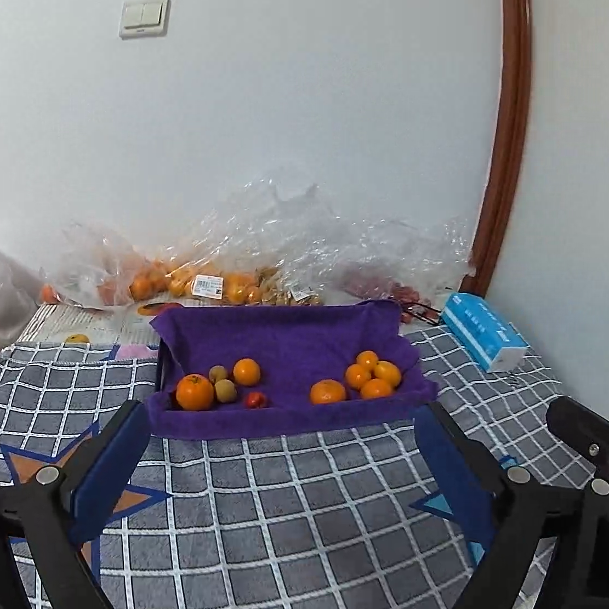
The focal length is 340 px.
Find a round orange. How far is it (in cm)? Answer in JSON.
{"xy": [195, 393], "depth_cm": 34.7}
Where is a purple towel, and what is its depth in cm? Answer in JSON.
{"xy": [299, 348], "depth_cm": 48.9}
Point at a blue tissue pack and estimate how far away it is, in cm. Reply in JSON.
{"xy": [490, 339], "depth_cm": 46.1}
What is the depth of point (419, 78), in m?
0.53
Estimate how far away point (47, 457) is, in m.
0.26
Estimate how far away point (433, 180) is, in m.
0.65
